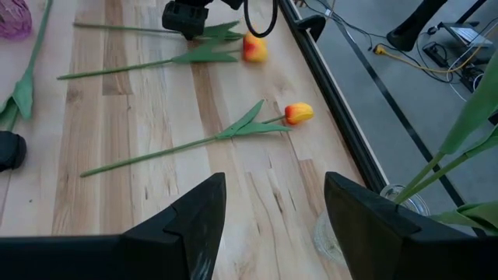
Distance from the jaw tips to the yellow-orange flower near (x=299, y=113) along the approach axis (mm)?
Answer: 285 millimetres
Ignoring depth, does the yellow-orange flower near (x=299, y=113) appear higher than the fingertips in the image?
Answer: Yes
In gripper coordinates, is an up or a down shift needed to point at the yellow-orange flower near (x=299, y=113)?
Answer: Down
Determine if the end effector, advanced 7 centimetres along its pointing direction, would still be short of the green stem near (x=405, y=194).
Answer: Yes
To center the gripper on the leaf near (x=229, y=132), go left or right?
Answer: Left
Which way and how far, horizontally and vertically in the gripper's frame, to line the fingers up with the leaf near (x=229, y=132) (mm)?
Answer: Left: 45 millimetres / down: 59 millimetres
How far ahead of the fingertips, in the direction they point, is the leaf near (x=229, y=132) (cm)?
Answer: 24.9 centimetres
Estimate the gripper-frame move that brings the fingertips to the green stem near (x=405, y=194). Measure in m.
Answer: Right: 0.122 metres / down: 0.064 metres / forward: 0.092 metres
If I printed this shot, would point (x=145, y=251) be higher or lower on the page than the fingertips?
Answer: Lower
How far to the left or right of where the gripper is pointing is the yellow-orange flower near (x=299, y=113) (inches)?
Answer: Right: 2.4 inches
